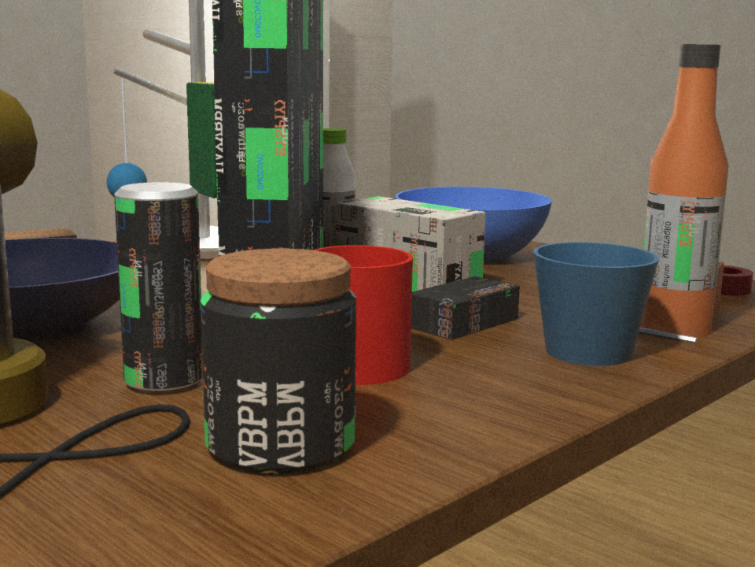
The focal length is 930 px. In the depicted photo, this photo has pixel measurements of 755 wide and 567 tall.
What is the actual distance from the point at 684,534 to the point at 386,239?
147.5 centimetres

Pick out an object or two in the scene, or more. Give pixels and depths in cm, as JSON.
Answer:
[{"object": "box", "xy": [419, 233], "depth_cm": 84.6}, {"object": "cup", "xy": [593, 299], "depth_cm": 66.3}]

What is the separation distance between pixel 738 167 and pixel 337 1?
2146 millimetres

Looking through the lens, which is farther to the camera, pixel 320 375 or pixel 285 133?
pixel 285 133

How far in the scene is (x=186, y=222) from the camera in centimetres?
59.4

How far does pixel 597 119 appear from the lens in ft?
11.609

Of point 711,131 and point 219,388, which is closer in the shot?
point 219,388

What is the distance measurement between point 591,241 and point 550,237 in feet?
0.538

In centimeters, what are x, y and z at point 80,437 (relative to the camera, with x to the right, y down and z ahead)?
(-17.1, 8.9, 53.5)

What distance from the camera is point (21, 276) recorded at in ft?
2.723

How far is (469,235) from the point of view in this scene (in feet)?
2.809

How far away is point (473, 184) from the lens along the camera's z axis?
3.574m

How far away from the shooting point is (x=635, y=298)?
66.8cm

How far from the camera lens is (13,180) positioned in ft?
1.858

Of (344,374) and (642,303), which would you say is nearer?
(344,374)

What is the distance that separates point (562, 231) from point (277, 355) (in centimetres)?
326.1

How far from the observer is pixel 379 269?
2.033 ft

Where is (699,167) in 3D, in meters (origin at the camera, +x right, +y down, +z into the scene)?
(0.250, -0.090, 0.722)
